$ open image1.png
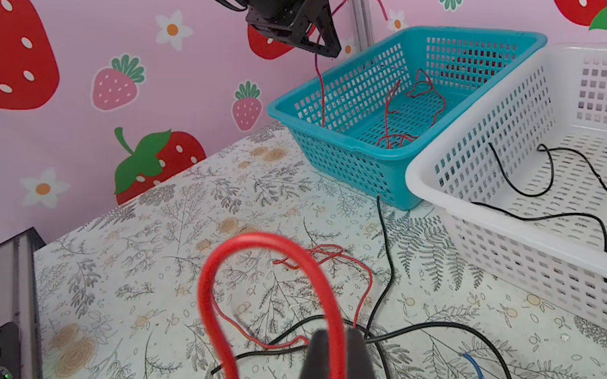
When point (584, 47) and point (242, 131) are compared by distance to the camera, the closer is point (584, 47).
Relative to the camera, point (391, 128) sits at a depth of 63 centimeters.
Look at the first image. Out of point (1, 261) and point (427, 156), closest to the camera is point (427, 156).
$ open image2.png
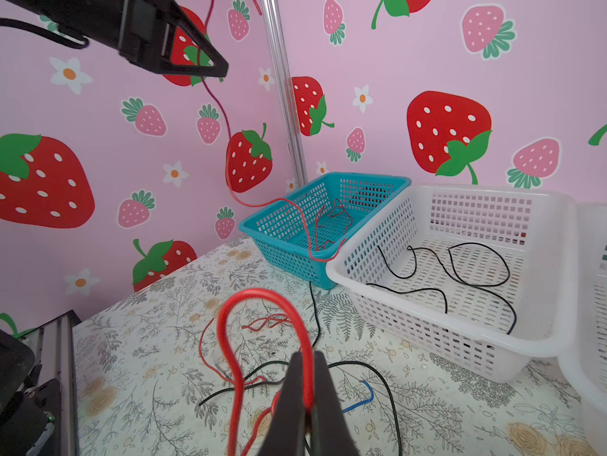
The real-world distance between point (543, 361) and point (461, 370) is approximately 9 centimeters.
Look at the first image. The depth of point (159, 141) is 73 centimeters.
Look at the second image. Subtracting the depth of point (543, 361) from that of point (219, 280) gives 28 centimeters.
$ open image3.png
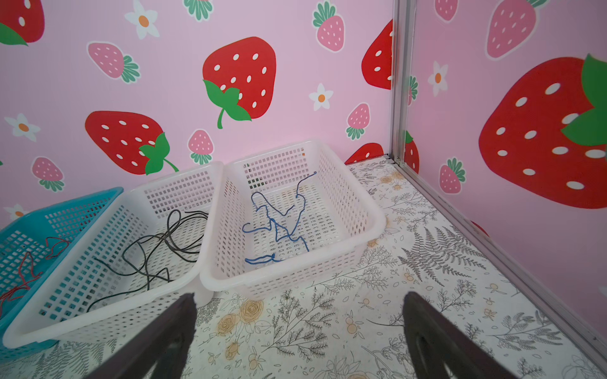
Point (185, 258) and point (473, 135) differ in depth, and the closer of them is point (473, 135).
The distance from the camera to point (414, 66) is 49 centimeters.
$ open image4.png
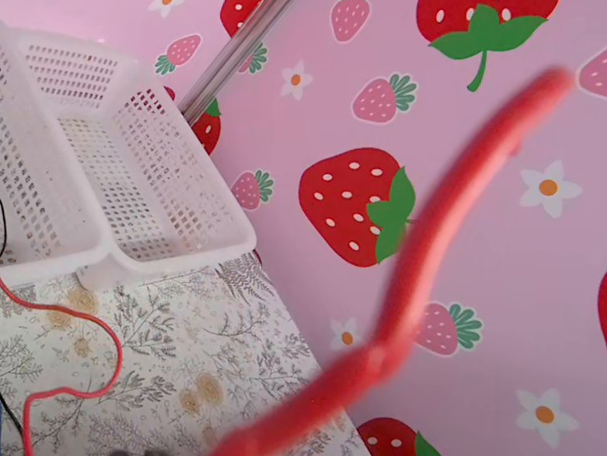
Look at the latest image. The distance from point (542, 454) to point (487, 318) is 15 centimeters.
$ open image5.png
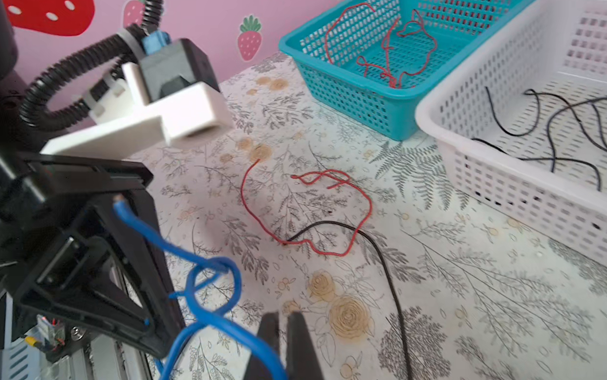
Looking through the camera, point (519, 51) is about 44 centimeters away.
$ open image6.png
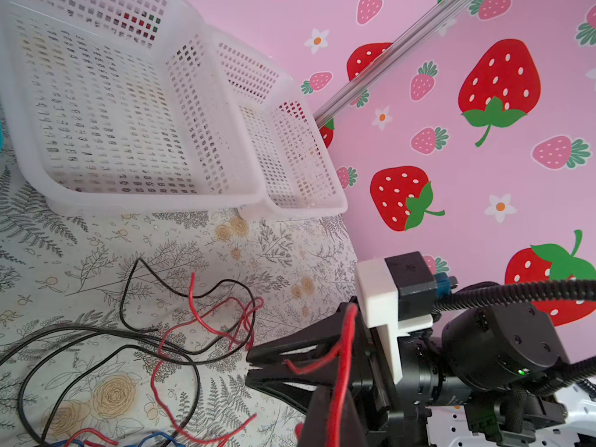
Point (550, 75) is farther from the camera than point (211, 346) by 16 centimeters.
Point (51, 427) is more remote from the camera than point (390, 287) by 12 centimeters.
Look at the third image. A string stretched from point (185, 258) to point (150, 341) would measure 43 centimeters.
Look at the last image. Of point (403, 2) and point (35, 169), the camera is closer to point (35, 169).
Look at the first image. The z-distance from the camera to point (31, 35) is 58 centimeters.
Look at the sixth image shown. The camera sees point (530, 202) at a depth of 59 centimeters.
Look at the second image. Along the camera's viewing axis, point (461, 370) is 32 centimeters out.
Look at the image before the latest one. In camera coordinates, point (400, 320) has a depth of 33 centimeters.
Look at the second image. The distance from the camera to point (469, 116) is 51 centimeters.
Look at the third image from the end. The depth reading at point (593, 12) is 76 centimeters.
